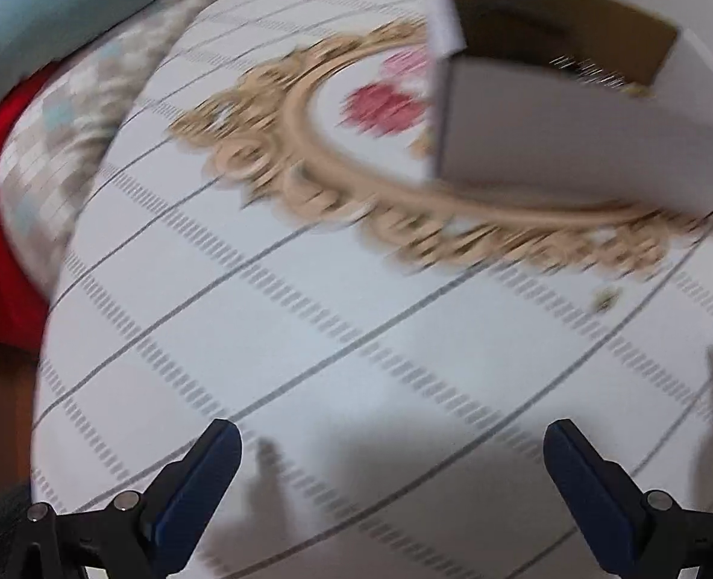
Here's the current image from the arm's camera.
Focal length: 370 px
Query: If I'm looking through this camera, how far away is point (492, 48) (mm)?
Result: 171 millimetres
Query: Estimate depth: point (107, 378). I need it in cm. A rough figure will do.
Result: 15 centimetres
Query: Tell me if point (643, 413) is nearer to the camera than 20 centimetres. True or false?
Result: true
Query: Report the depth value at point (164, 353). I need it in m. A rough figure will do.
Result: 0.15 metres
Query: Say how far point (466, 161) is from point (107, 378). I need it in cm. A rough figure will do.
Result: 19 centimetres
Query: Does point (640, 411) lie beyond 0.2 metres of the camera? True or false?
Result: false
